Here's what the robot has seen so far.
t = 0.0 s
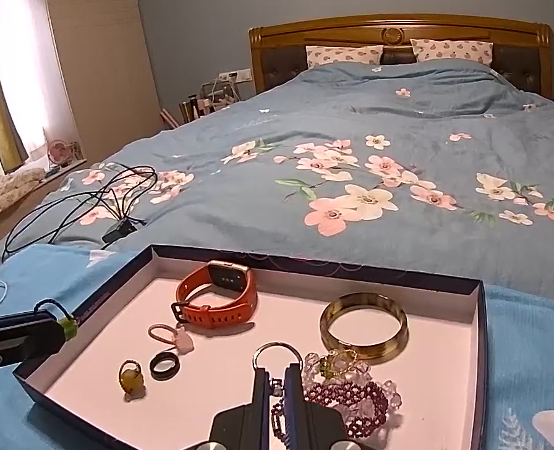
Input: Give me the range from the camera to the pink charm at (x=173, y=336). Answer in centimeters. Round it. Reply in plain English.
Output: About 27 cm.
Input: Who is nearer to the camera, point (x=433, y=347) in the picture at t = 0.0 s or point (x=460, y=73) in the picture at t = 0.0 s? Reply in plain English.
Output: Looks like point (x=433, y=347) in the picture at t = 0.0 s.
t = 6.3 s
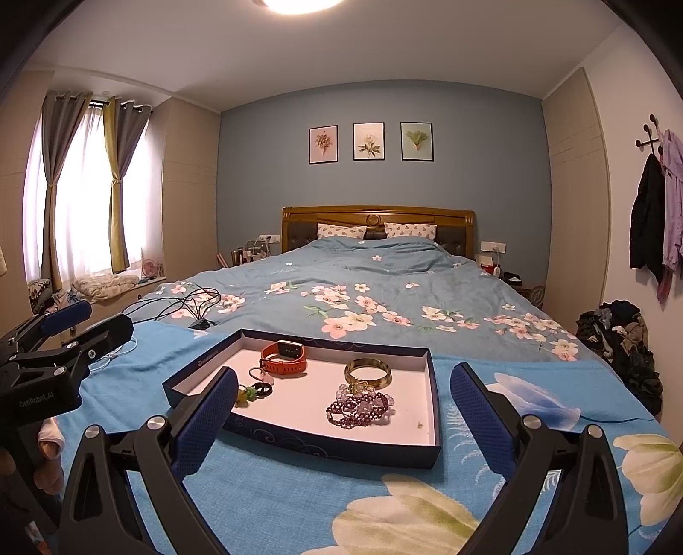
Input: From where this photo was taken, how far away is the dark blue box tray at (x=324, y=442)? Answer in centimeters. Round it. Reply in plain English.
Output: Roughly 19 cm.
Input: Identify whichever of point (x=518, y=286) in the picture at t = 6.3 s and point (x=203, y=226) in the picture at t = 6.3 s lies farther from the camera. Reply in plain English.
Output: Point (x=203, y=226) in the picture at t = 6.3 s, I'd say.
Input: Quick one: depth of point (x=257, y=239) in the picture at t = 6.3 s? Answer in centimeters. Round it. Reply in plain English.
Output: Its depth is about 265 cm.
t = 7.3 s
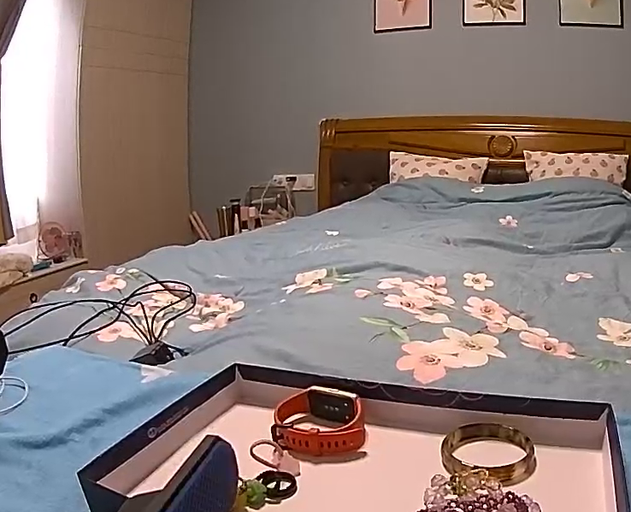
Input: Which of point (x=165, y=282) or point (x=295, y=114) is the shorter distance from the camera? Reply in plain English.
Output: Point (x=165, y=282) is nearer the lens.
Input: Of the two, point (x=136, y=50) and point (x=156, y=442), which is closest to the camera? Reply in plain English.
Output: That would be point (x=156, y=442).
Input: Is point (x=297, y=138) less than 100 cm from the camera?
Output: no
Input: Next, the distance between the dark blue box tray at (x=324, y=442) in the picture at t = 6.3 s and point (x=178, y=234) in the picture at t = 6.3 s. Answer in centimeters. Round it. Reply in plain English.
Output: It's about 273 cm.
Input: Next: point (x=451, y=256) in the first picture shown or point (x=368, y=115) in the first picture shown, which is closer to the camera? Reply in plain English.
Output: It's point (x=451, y=256) in the first picture shown.
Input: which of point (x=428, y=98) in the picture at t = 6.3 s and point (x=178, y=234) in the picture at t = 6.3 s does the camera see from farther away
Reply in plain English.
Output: The farther one is point (x=178, y=234) in the picture at t = 6.3 s.
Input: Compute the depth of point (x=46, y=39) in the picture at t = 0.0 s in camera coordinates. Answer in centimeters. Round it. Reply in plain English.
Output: Roughly 197 cm.
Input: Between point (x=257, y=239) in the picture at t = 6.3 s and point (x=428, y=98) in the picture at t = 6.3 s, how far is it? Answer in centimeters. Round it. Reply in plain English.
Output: The distance is about 228 cm.
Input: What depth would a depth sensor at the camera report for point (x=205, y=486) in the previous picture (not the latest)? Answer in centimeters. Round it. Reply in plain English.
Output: I'd estimate 15 cm.
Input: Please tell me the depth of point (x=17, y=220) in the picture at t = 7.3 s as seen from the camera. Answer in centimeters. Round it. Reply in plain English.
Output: Its depth is about 247 cm.
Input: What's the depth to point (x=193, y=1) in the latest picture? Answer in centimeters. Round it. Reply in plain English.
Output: 293 cm.
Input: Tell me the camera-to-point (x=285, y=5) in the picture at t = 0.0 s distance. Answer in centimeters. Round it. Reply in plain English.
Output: Its depth is about 213 cm.
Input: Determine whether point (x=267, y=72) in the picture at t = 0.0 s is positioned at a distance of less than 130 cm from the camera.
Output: no
